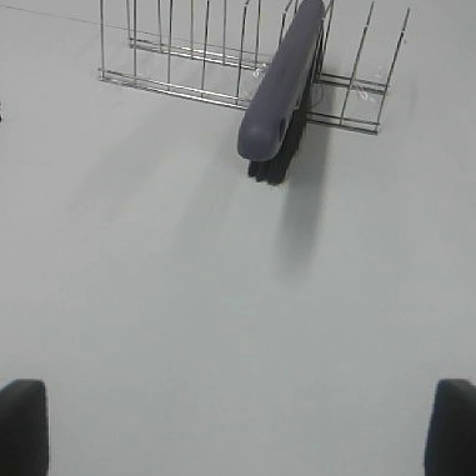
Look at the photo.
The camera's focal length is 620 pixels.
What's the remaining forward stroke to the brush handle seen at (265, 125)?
297 mm.
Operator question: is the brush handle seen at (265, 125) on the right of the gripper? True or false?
True.
